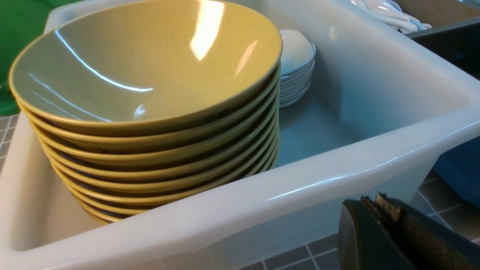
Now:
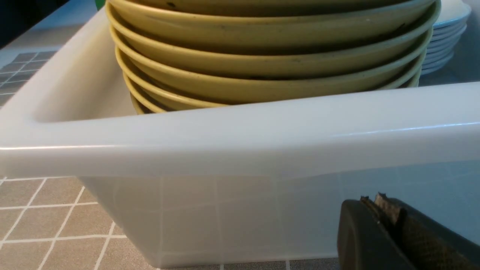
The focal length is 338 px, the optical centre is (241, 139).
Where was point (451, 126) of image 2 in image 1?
[281, 199]
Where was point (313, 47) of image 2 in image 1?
[200, 154]
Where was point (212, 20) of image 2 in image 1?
[131, 156]
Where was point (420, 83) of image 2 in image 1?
[292, 107]
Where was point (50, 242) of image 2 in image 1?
out of view
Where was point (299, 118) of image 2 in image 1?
[199, 210]
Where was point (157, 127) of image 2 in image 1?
[110, 236]
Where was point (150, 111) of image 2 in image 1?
[93, 206]
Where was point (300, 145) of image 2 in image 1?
[202, 230]
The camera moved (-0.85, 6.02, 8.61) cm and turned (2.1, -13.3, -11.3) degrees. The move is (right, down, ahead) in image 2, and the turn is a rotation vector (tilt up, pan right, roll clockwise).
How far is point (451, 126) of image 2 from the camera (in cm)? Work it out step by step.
Same point in image 1: (281, 199)
Lens distortion: small
Without the rotation = (281, 199) rotated by (-2.1, 13.3, 11.3) degrees = (349, 231)
Shift in y = 231 - 126 = 105 px
Pixels from centre = 231 - 139 = 92 px
Depth = (focal length * move down - pixels from centre * move ahead) / shift = (338 * 6.02 - 92 * 8.61) / 105 = (2034.76 - 792.12) / 105 = 1242.64 / 105 = 11.8 cm
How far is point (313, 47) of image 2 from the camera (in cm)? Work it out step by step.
Same point in image 1: (200, 154)
Lens distortion: small
Without the rotation = (200, 154) rotated by (-2.1, 13.3, 11.3) degrees = (275, 166)
Shift in y = 166 - 47 = 119 px
Pixels from centre = 166 - 139 = 27 px
Depth = (focal length * move down - pixels from centre * move ahead) / shift = (338 * 6.02 - 27 * 8.61) / 119 = (2034.76 - 232.47) / 119 = 1802.29 / 119 = 15.1 cm
